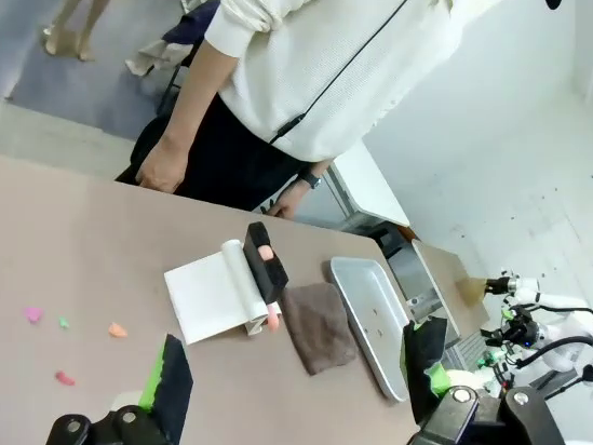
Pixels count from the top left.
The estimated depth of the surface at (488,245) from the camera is 150.8 in.
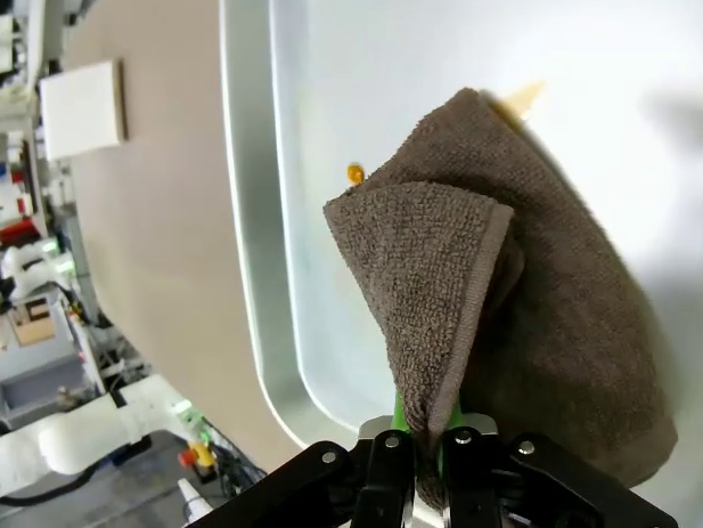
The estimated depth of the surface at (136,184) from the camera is 16.8 in.
